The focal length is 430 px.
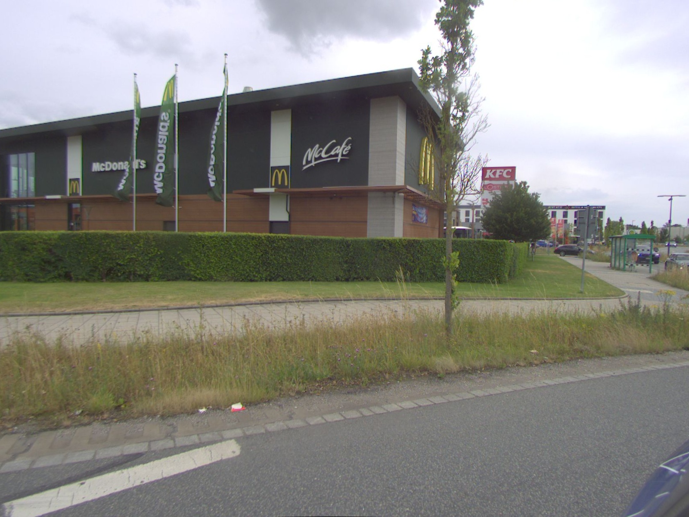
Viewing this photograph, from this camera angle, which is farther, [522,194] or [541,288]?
[522,194]

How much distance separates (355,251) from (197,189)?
1603 cm

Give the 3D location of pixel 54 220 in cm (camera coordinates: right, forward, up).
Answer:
(-2327, 3351, 294)

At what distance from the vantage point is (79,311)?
8.06m

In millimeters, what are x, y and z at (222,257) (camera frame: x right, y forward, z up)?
(-4061, 14115, 40)

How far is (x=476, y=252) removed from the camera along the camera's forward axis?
16.9 meters

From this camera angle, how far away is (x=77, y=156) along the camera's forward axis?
3215 cm

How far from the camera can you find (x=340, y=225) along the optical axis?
77.1ft

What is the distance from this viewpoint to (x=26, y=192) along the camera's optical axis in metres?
35.1

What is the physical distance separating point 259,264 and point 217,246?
153 cm

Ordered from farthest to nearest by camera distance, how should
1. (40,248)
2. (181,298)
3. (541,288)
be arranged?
(541,288) > (40,248) > (181,298)

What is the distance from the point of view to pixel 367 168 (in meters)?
22.8

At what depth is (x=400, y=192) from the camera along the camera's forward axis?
74.6 ft

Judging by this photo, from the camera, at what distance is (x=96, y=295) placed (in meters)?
10.0

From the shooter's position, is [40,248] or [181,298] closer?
[181,298]

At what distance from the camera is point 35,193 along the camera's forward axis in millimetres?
34449

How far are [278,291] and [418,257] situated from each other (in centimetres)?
688

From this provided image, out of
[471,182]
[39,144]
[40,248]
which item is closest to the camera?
[471,182]

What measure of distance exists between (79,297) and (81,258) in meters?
3.95

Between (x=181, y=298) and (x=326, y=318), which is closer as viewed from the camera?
(x=326, y=318)

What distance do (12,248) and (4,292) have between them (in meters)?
2.97

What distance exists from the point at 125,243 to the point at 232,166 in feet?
45.9

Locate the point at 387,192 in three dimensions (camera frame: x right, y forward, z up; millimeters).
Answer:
(2232, 22367, 3300)
